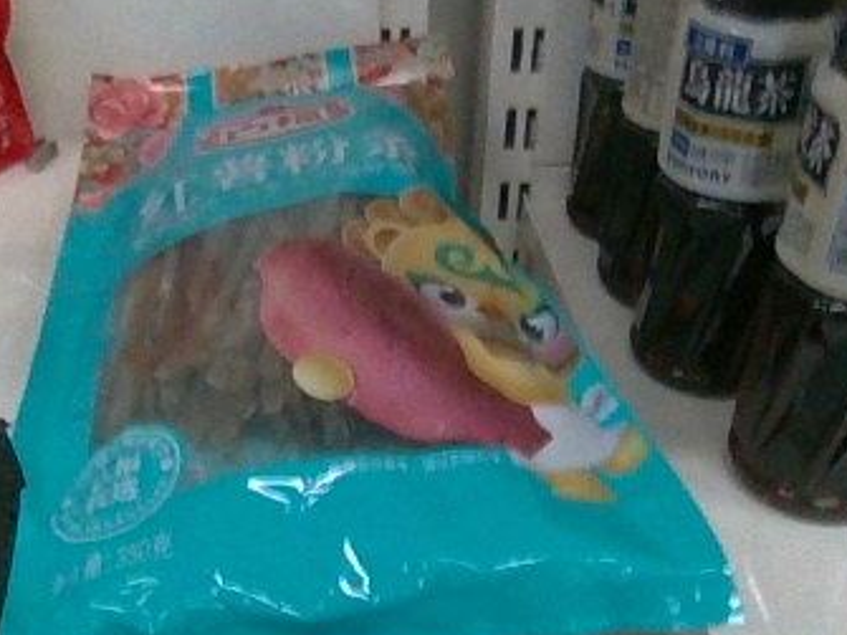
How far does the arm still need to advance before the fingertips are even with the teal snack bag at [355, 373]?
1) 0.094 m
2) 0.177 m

2

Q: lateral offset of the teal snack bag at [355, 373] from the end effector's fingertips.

Left 0.003 m

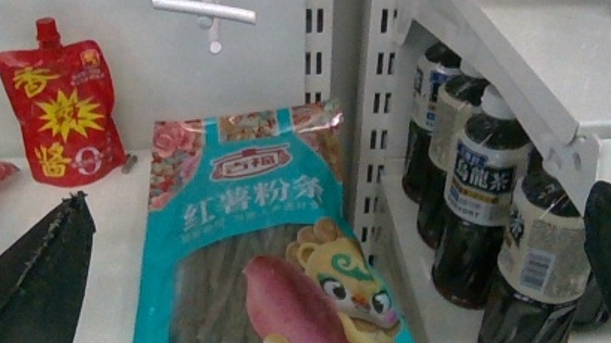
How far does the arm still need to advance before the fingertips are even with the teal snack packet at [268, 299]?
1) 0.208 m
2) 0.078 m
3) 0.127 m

1

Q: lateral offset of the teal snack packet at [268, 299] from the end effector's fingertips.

Left 0.017 m

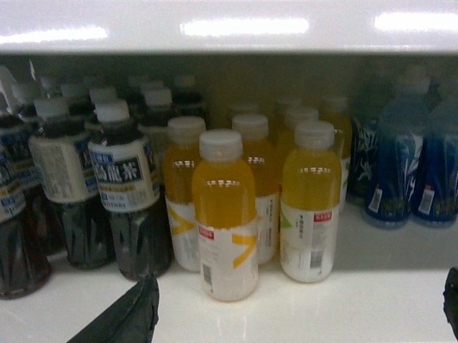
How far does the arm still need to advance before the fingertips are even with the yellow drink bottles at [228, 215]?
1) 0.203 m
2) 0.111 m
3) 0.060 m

1

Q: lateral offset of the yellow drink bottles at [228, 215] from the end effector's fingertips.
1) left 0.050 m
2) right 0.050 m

1

